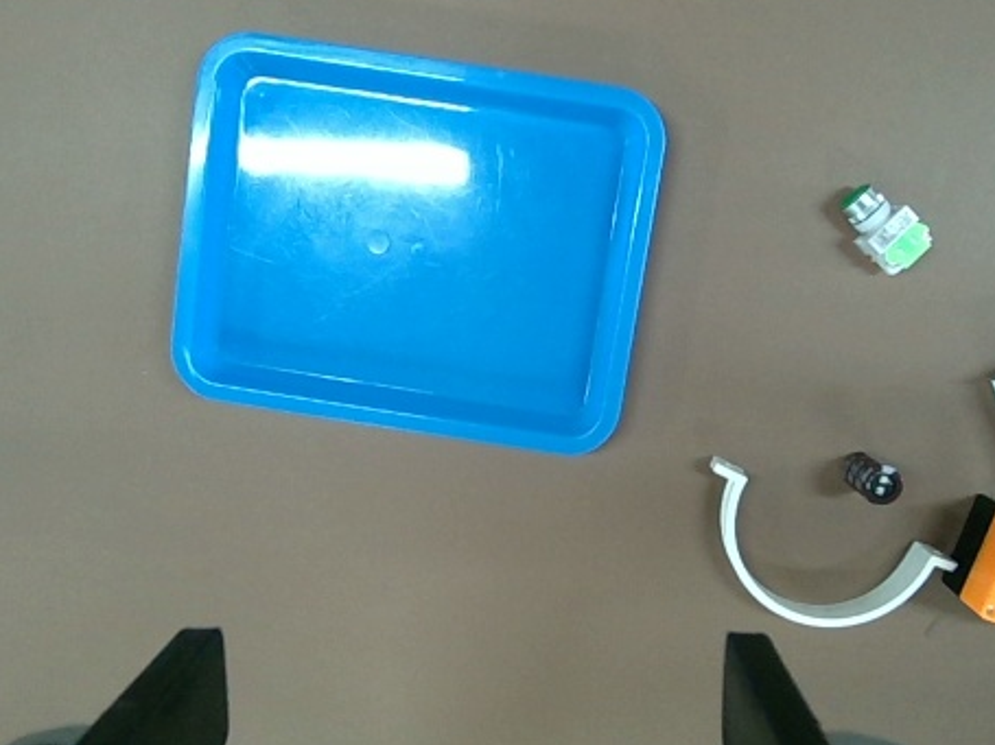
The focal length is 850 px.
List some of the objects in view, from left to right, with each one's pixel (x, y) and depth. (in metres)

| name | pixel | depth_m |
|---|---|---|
| blue plastic tray | [427, 245] | 0.630 |
| black cylindrical part | [880, 483] | 0.601 |
| white green connector | [893, 237] | 0.592 |
| white curved plastic part | [921, 560] | 0.638 |

